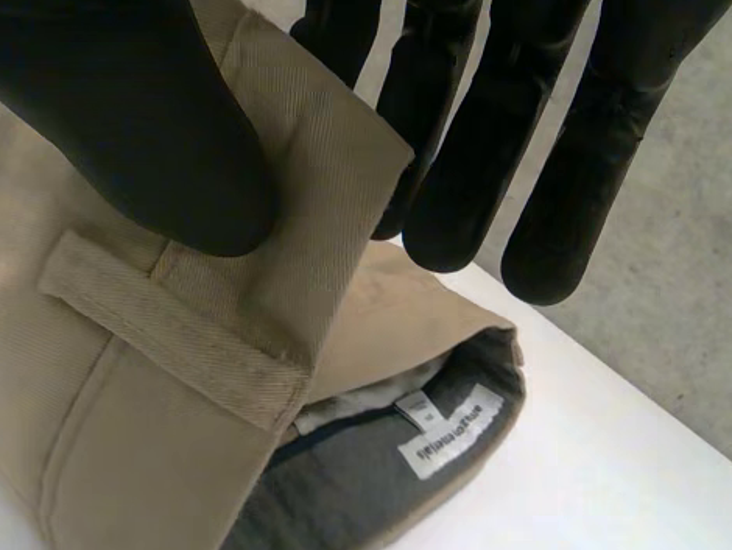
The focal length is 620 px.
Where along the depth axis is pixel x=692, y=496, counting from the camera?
45.6 cm
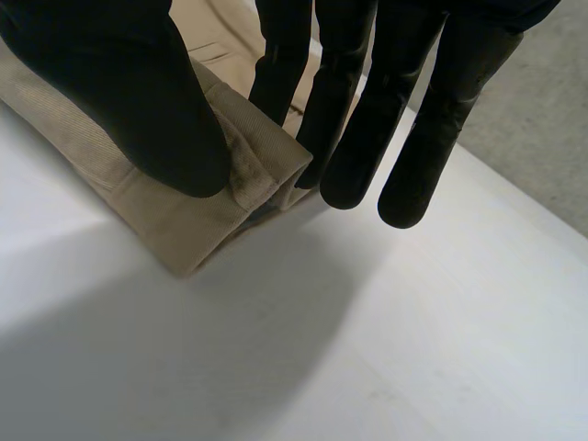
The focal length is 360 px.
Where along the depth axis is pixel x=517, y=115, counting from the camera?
54.1 cm
